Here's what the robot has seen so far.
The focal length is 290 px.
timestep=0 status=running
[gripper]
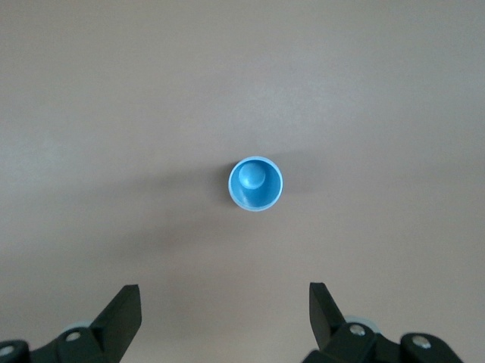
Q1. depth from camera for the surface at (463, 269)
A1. 22.2 inches.

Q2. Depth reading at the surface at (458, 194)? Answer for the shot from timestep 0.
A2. 21.3 inches.

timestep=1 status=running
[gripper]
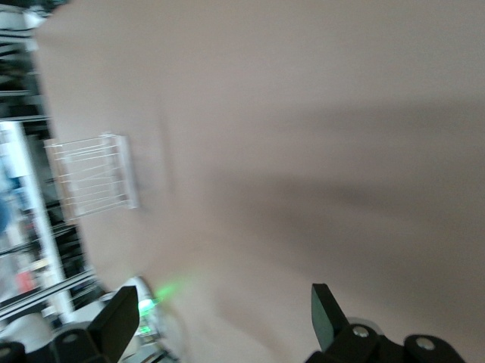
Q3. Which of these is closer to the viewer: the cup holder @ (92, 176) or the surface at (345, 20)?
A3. The surface at (345, 20).

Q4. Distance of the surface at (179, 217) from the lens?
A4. 29.9 inches.

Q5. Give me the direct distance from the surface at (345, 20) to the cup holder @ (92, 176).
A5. 38.1 inches.

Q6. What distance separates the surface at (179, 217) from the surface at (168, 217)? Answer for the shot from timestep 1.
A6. 2.4 inches.

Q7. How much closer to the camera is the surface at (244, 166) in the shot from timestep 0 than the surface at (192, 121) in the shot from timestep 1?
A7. 3.8 inches.

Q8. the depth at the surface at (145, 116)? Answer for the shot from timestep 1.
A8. 29.5 inches.

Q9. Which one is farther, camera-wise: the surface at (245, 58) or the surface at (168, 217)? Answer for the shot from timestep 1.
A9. The surface at (168, 217).

